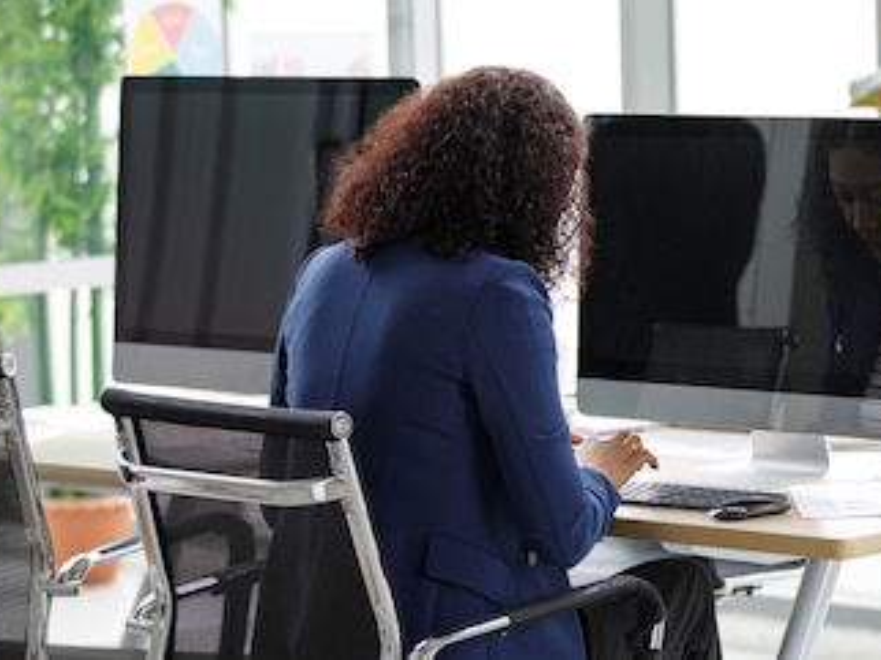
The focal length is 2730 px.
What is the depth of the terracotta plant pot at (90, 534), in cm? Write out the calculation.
Opposite edges: (88, 495), (89, 586)
True span ≈ 21.8 cm
Span in pixels = √((89 − 88)² + (586 − 495)²) = 91 px
Distance = focal length × true span ÷ span in pixels = 2730 × 21.8 ÷ 91 = 654.0 cm
